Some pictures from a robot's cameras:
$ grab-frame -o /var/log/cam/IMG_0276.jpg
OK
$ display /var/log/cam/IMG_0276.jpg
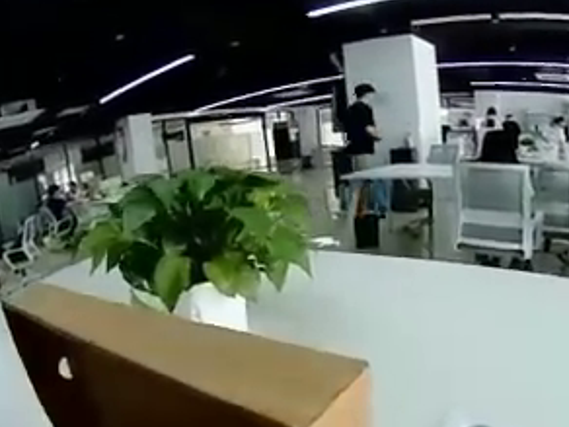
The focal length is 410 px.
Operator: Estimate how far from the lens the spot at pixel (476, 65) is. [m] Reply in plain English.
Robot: Depth: 5.87 m.
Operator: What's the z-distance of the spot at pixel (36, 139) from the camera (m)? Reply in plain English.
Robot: Around 5.63 m.
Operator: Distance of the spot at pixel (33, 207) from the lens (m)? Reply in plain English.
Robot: About 5.52 m.
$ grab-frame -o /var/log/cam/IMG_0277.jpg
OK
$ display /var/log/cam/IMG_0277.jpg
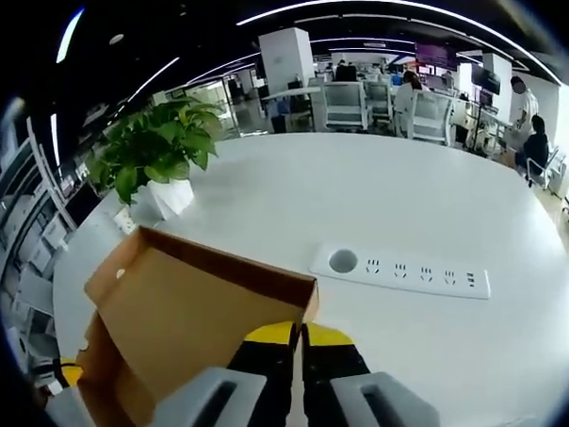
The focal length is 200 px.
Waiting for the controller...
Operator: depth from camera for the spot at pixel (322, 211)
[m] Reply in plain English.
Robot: About 0.37 m from the camera.
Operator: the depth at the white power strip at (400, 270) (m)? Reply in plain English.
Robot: About 0.24 m.
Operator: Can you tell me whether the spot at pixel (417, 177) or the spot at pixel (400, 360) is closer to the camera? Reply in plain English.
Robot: Looks like the spot at pixel (400, 360).
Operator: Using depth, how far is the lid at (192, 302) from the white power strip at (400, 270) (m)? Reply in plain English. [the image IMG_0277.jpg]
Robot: Close to 0.27 m.
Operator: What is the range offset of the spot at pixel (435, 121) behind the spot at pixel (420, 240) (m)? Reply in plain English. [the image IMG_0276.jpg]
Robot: That's about 1.69 m.
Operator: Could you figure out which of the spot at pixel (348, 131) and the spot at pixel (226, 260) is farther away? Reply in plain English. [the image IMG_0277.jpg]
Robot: The spot at pixel (348, 131) is more distant.
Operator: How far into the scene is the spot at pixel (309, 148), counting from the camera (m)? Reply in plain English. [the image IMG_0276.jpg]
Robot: Its depth is about 6.15 m.
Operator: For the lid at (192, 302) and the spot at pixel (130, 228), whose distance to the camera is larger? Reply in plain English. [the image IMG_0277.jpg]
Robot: It's the spot at pixel (130, 228).
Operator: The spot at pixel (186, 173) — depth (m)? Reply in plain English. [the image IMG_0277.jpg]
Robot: 0.42 m or so.
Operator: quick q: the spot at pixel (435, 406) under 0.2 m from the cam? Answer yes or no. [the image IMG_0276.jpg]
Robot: no
